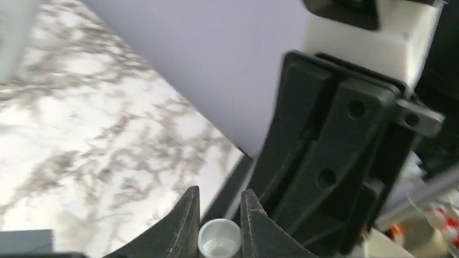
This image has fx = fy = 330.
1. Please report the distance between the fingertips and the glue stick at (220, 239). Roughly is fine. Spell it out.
Two centimetres
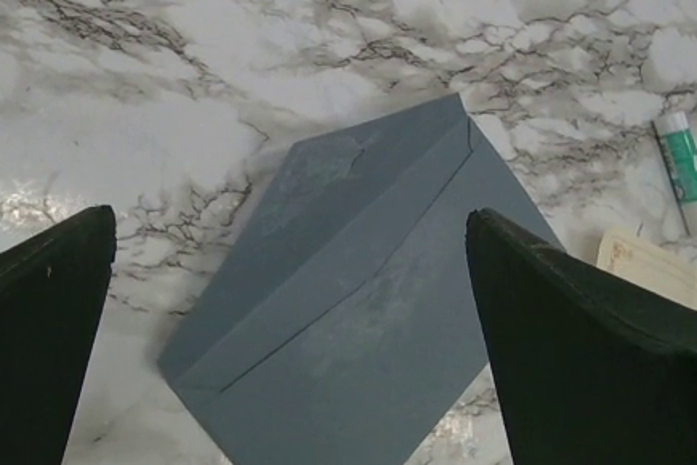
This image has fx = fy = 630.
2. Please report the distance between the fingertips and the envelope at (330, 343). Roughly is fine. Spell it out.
Eighteen centimetres
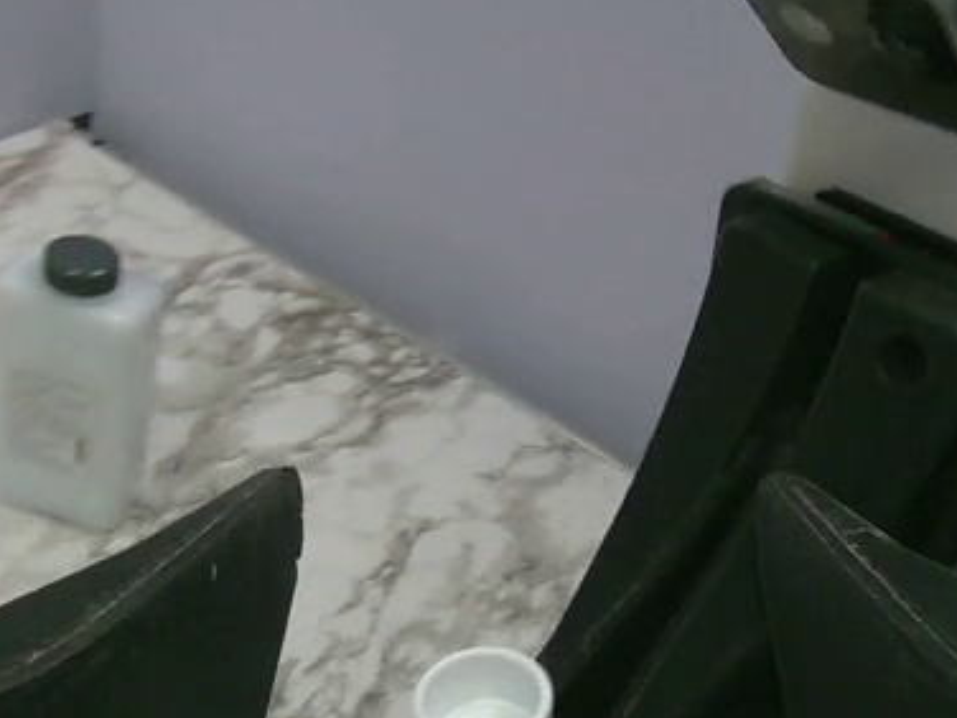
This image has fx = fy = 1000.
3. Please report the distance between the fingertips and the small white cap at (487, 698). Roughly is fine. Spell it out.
Three centimetres
